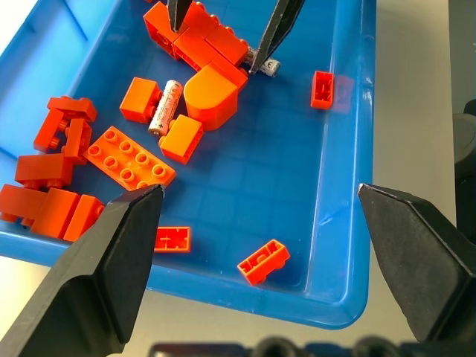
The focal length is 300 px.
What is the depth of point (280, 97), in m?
0.229
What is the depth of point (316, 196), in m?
0.200
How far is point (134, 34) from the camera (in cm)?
24.5
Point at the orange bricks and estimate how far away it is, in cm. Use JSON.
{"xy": [128, 158], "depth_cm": 19.6}
